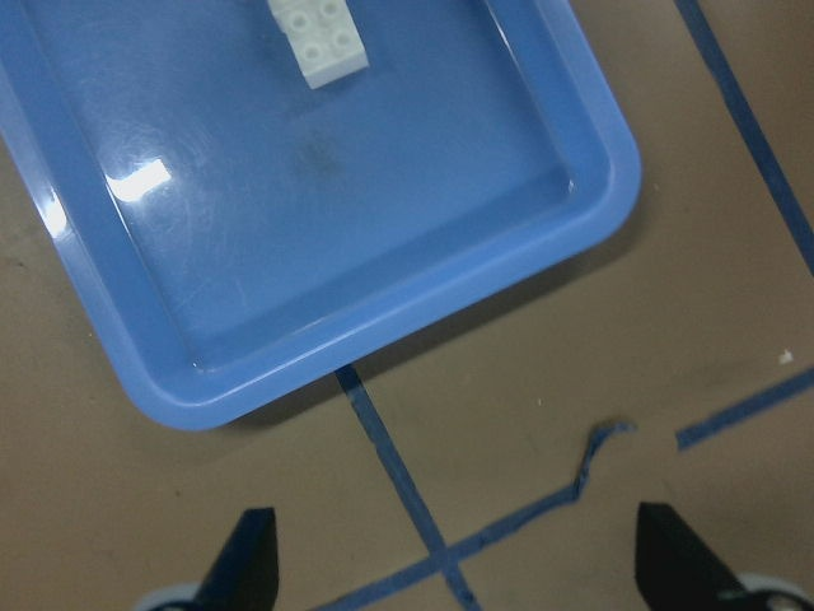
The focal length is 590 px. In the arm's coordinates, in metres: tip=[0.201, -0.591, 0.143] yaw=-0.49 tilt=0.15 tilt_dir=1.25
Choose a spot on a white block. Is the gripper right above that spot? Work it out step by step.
White block: at (321, 31)
Going straight down, the gripper lands at: (441, 426)
Gap right in the image ≈ -0.052 m
Gap up in the image ≈ 0.193 m
Image right, in the arm's axes = (cos(yaw), sin(yaw)) = (cos(-0.49), sin(-0.49)) = (0.882, -0.471)
Image up, in the arm's axes = (-sin(yaw), cos(yaw)) = (0.471, 0.882)
Move = gap right · image right + gap up · image up = -0.052 · (0.882, -0.471) + 0.193 · (0.471, 0.882) = (0.045, 0.195) m
New position = tip + move = (0.201, -0.591) + (0.045, 0.195) = (0.246, -0.396) m
Distance to move = √(0.045² + 0.195²) = 0.200 m
Lined up (within 0.02 m)? 0.200 ≥ 0.02, so no
